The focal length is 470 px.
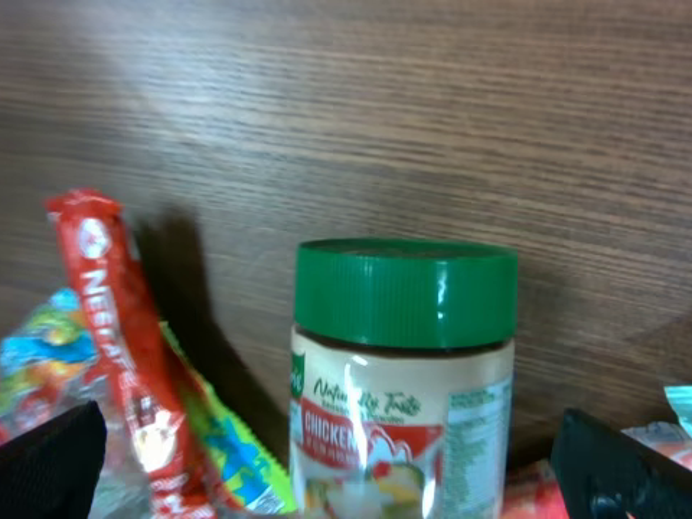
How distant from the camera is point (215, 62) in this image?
192 mm

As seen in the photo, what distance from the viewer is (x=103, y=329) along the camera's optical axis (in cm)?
17.2

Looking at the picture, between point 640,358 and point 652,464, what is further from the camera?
point 640,358

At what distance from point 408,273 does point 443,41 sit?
0.332ft

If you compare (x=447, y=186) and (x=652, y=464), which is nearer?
(x=652, y=464)

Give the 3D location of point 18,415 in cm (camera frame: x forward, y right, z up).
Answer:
(19.6, -14.2, -6.8)

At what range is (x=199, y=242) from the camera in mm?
200

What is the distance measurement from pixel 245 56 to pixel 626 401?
195 millimetres

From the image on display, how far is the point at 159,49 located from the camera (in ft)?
0.648

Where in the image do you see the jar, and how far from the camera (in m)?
(405,359), 0.119 m

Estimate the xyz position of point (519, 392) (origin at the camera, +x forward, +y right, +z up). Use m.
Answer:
(0.177, 0.065, -0.050)

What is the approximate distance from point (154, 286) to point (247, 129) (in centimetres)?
8.1

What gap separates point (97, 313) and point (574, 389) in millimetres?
178

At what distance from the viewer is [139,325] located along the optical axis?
174 millimetres

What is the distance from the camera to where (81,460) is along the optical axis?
8.5cm

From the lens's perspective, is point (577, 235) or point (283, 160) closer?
point (577, 235)

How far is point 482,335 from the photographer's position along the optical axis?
12.7 cm

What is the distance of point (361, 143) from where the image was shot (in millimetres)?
182
